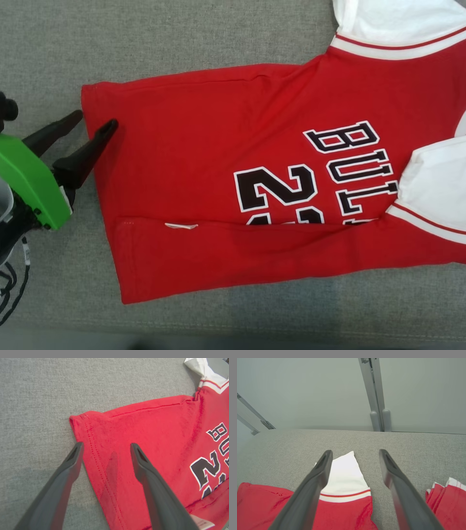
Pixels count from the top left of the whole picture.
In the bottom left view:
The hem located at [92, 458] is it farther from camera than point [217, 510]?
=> No.
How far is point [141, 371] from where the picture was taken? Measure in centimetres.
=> 17.9
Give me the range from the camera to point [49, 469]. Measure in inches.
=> 3.9
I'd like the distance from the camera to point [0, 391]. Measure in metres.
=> 0.092
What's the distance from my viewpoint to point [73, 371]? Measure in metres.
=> 0.128
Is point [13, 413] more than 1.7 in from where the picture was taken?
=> Yes.
